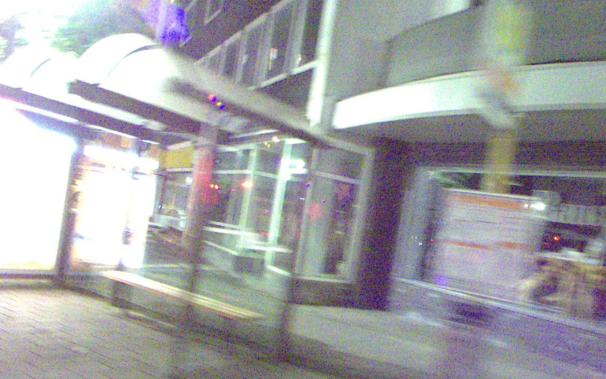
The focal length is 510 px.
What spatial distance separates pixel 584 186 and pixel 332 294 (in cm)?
681

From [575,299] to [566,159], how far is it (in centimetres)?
206

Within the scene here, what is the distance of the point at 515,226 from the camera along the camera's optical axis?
13.7 ft

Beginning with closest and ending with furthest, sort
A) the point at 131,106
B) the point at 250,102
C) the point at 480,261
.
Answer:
the point at 480,261 < the point at 250,102 < the point at 131,106

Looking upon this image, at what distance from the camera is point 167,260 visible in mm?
13322

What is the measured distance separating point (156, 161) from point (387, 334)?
50.9 feet

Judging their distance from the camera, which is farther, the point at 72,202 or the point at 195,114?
the point at 72,202

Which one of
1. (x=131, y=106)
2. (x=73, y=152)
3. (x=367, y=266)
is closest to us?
(x=131, y=106)

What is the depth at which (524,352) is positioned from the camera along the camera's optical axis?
7.01 metres

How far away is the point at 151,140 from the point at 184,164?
34.2 feet

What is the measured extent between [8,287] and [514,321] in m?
7.40

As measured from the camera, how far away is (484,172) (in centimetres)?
881

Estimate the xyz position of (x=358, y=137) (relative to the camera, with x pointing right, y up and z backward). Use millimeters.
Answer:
(1066, 946, -9756)

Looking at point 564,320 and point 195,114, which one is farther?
point 564,320

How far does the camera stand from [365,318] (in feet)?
28.0

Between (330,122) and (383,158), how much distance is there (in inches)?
46.4

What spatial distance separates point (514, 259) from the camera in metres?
4.13

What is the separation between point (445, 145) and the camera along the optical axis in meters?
8.99

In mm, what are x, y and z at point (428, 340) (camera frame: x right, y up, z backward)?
(1844, -2138, -7192)

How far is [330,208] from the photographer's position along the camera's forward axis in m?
9.79

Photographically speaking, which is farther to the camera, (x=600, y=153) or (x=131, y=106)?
(x=600, y=153)

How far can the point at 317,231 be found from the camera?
31.6ft

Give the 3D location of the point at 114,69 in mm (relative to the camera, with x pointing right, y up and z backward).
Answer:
(-1712, 1047, -5119)
